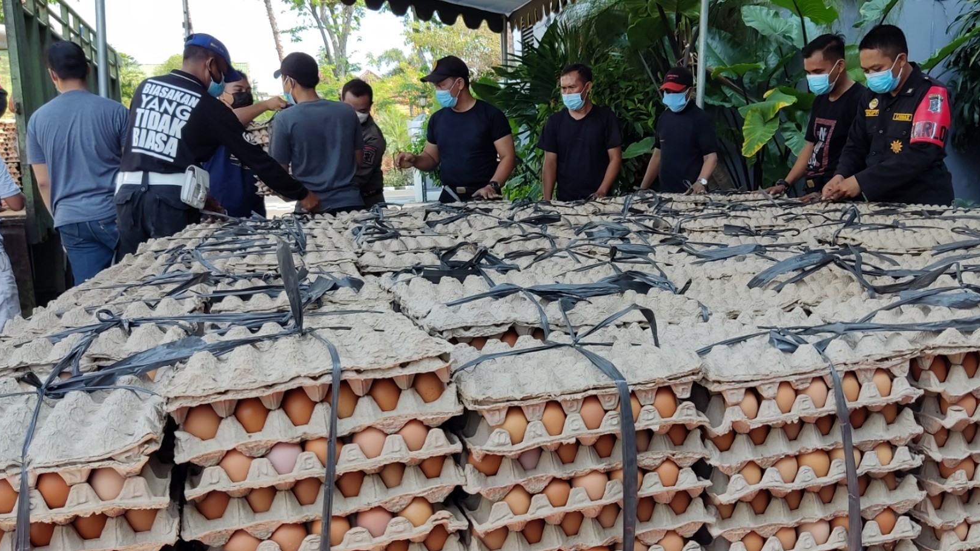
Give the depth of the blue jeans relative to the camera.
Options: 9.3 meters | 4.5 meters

4.5 meters

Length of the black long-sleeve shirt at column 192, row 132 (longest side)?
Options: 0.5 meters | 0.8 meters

0.8 meters

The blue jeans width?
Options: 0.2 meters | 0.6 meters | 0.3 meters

0.3 meters

